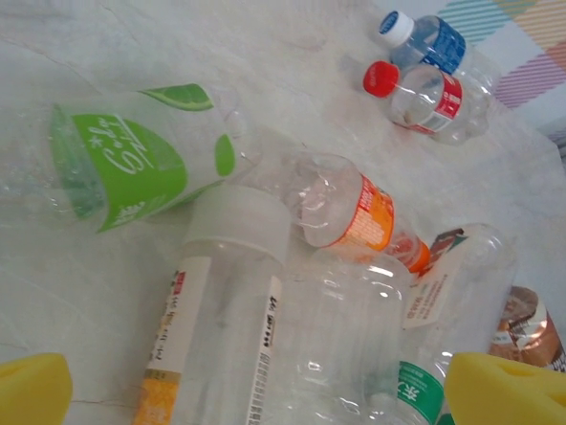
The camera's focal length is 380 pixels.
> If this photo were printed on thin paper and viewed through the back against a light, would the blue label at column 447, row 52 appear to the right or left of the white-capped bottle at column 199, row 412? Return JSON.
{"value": "left"}
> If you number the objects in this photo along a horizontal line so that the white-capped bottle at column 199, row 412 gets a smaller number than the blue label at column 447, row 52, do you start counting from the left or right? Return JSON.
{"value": "left"}
